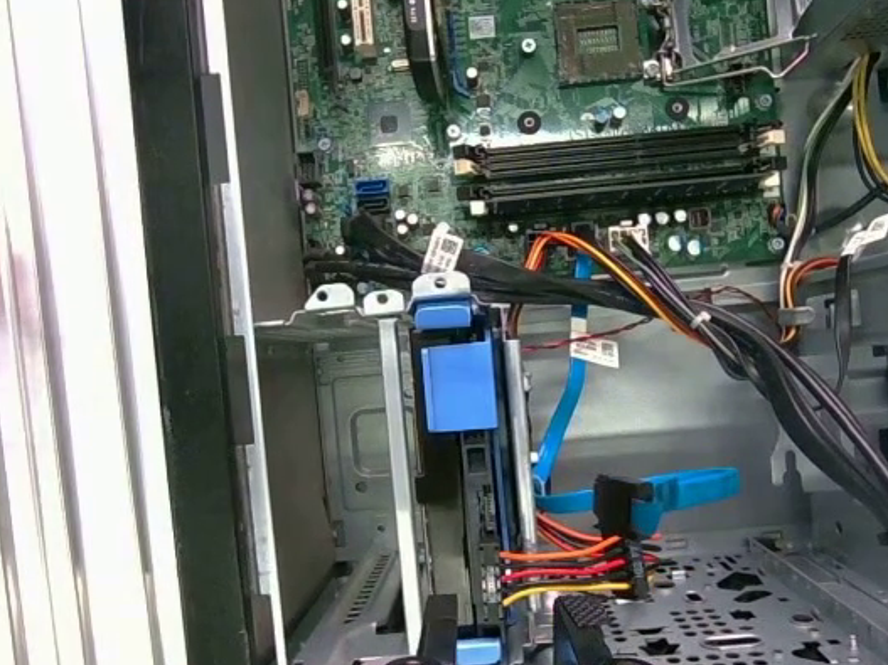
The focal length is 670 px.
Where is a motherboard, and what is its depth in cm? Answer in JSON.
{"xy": [497, 100], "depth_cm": 34.1}
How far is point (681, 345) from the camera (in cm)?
35.6
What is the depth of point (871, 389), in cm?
34.2
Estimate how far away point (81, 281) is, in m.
0.37
